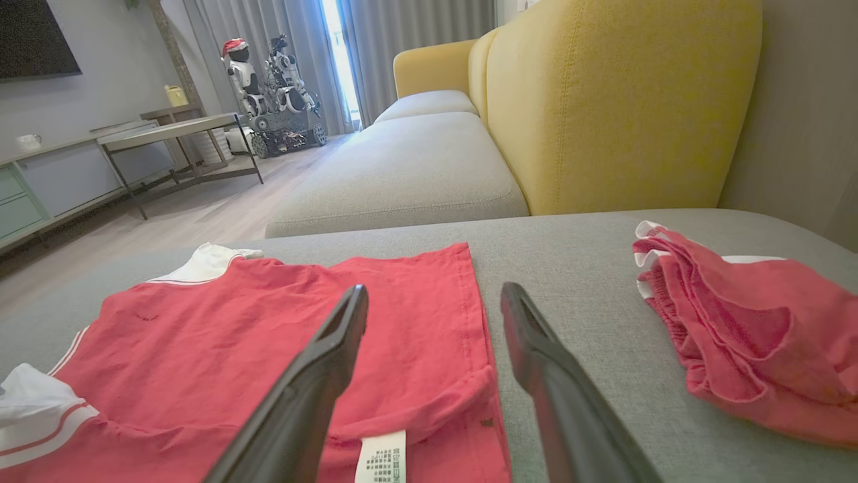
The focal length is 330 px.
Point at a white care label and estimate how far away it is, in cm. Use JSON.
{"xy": [383, 450], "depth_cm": 17.8}
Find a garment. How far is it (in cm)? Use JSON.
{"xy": [171, 367], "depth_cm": 27.7}
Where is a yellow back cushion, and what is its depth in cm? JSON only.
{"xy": [621, 74], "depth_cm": 46.8}
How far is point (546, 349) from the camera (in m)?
0.08
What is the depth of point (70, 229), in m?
2.03
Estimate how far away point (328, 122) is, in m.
3.65
